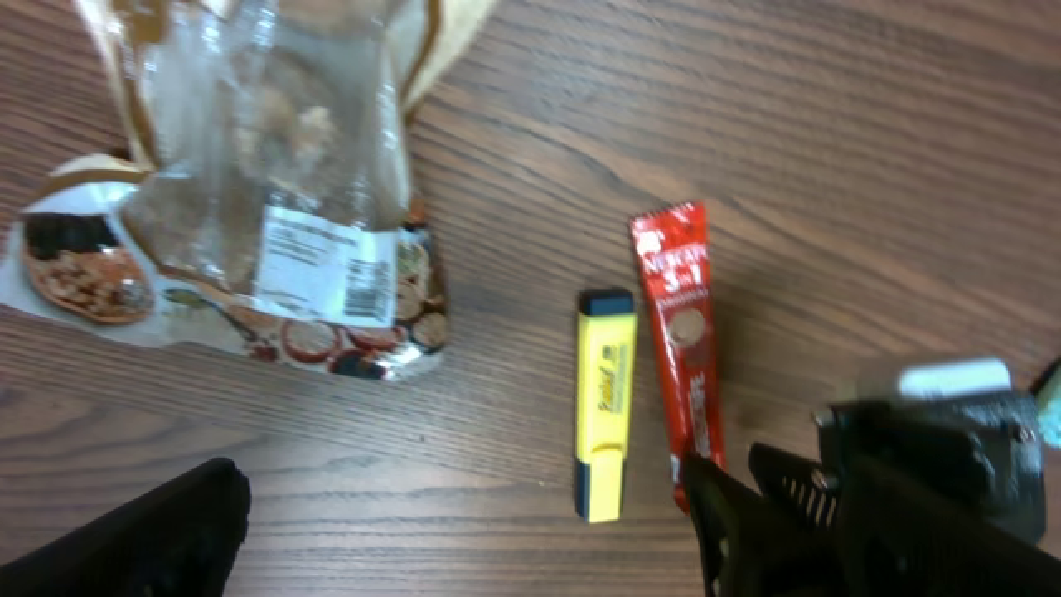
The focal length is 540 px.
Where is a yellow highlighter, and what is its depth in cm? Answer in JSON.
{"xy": [605, 305], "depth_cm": 23.1}
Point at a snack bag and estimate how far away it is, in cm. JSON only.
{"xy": [241, 242], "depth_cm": 18.1}
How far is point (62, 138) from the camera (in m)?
0.187
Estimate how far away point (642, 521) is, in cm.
28.9
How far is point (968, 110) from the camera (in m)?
0.243
